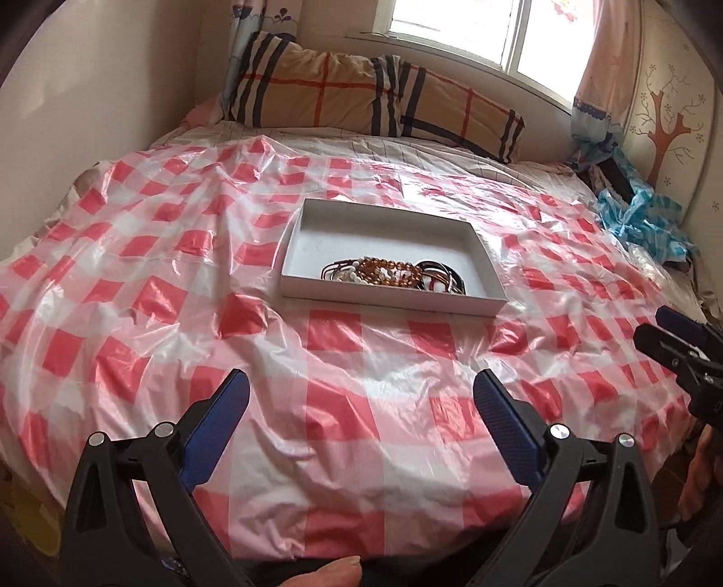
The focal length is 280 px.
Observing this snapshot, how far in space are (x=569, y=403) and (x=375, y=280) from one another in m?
0.287

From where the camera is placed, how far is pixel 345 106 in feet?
2.677

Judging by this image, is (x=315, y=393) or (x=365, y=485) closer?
(x=365, y=485)

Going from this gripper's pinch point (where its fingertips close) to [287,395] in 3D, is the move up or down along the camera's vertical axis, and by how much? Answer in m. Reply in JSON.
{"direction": "down", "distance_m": 0.046}

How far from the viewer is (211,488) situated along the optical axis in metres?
0.144

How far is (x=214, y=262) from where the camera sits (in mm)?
329

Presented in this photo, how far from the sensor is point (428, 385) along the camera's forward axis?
10.07 inches

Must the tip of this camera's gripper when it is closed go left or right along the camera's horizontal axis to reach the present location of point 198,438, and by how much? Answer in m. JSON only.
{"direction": "left", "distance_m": 0.051}

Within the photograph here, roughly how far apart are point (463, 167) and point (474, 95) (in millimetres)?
414

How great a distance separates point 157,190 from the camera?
47.1 cm

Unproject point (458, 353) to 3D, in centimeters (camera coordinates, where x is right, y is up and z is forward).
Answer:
(11.6, -6.9, 30.6)

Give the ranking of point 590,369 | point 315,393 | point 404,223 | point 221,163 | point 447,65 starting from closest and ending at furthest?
point 315,393
point 590,369
point 404,223
point 221,163
point 447,65

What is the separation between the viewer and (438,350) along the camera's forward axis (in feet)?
0.989

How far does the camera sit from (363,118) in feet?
2.796

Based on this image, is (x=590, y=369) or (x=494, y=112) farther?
(x=494, y=112)

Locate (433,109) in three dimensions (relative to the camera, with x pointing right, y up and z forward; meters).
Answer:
(0.285, 0.709, 0.875)

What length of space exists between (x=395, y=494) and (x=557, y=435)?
134 millimetres

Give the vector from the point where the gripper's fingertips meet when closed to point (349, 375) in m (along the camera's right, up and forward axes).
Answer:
(-0.009, -0.043, 0.127)

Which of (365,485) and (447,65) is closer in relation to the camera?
(365,485)

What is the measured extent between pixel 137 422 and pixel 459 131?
1211mm

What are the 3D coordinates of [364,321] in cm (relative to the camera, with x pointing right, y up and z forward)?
(0.6, -3.1, 31.4)

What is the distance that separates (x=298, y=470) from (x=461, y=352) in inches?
8.77

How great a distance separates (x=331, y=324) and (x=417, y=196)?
17.04 inches

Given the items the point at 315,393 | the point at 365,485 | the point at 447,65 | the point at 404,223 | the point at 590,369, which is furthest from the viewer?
the point at 447,65

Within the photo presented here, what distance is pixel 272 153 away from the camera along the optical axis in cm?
63.9

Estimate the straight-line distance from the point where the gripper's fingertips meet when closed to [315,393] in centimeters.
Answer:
10.1

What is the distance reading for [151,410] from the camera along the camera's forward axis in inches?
6.97
